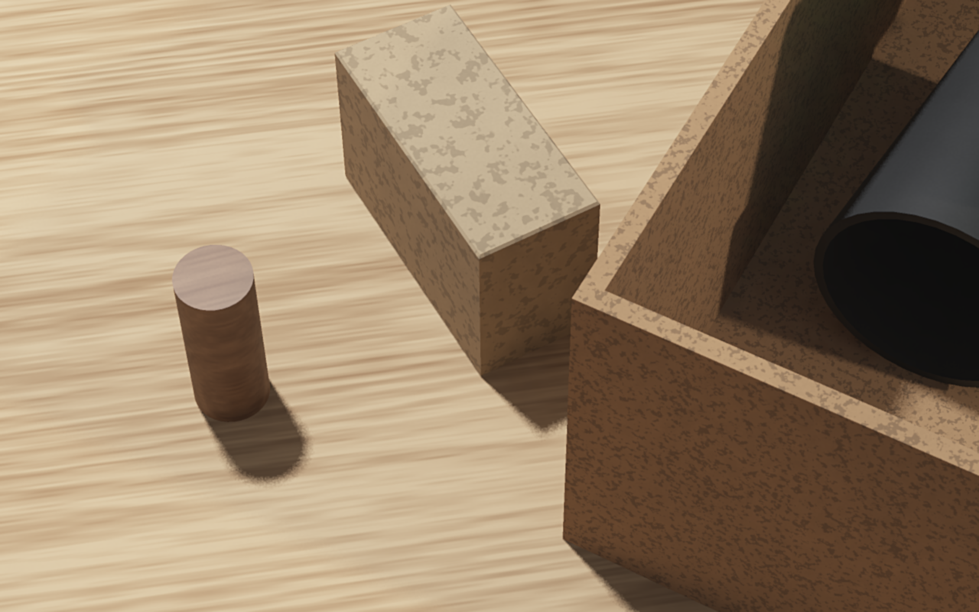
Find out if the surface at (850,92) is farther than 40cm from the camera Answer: Yes.
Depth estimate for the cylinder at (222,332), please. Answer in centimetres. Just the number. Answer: 67.5
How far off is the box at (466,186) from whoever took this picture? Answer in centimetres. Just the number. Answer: 68.7
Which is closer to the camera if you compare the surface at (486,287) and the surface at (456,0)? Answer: surface at (486,287)
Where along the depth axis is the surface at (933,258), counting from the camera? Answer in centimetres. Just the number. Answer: 73.3
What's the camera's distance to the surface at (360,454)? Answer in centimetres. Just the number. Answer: 70.6
